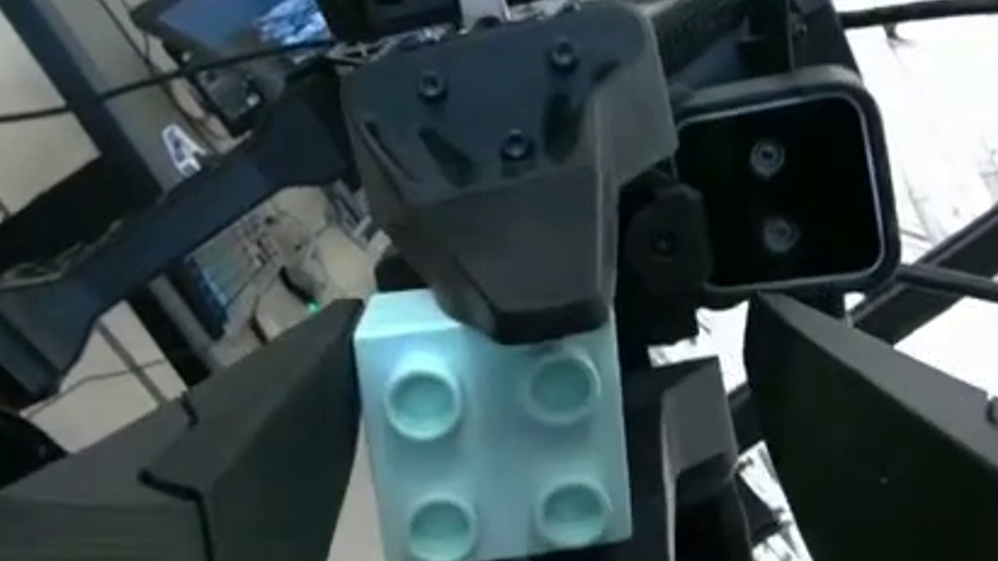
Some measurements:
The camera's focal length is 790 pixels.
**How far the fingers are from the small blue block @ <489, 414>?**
2.0 centimeters

